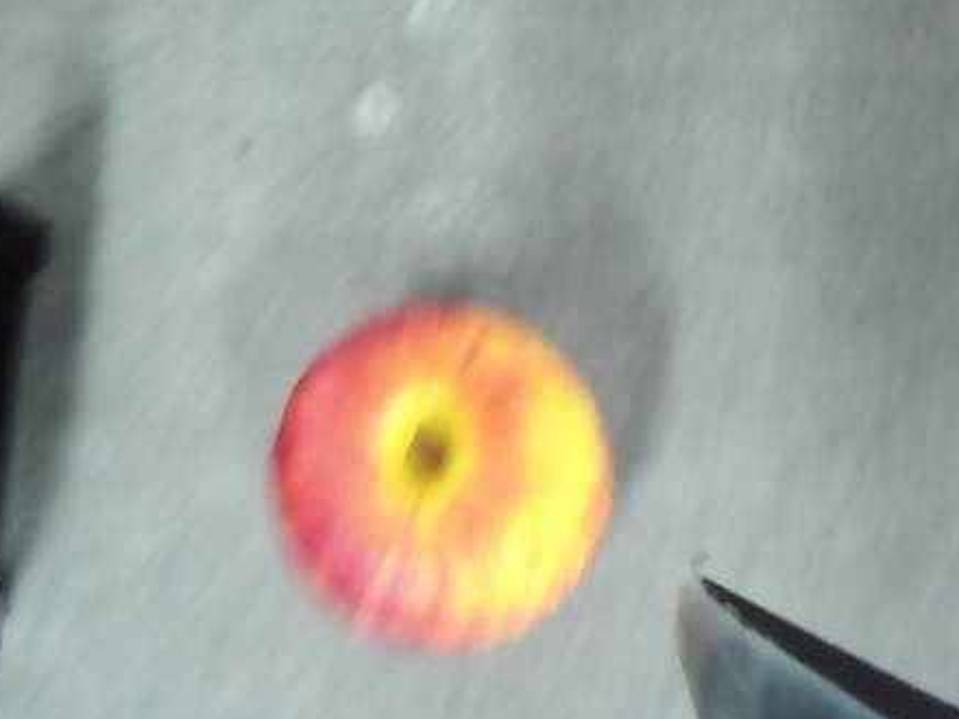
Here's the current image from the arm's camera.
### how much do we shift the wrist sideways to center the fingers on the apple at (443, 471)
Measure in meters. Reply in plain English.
Best guess: 0.019 m to the right.

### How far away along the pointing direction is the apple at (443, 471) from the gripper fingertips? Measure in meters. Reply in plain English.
Roughly 0.062 m ahead of the tips.

